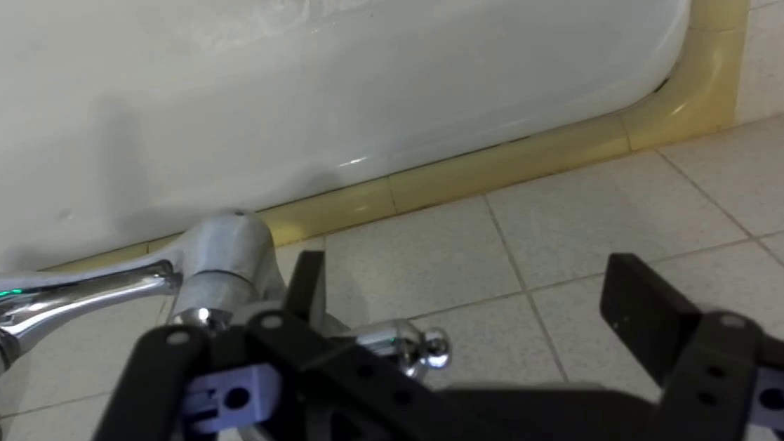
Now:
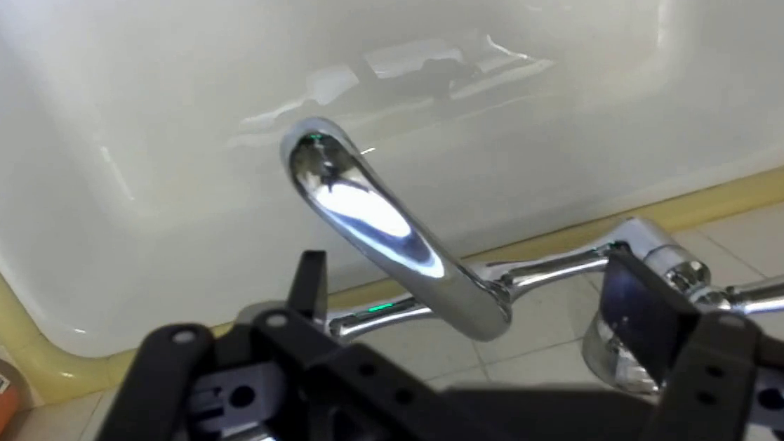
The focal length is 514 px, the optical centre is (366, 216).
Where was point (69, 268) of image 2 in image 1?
out of view
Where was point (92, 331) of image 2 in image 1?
out of view
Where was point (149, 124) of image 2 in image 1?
out of view
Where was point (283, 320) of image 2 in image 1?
on the gripper
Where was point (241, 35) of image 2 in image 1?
out of view
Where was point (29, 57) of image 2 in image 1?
out of view
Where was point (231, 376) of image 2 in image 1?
on the gripper
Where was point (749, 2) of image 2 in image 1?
out of view
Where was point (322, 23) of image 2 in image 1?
out of view
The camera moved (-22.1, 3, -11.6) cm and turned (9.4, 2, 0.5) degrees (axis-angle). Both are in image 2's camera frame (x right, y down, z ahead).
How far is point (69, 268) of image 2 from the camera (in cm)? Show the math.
In image 1: out of view, so can't triangulate
Depth by eye ≈ 49.3 cm
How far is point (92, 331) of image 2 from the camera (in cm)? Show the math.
In image 1: out of view, so can't triangulate
Depth by eye ≈ 47.8 cm
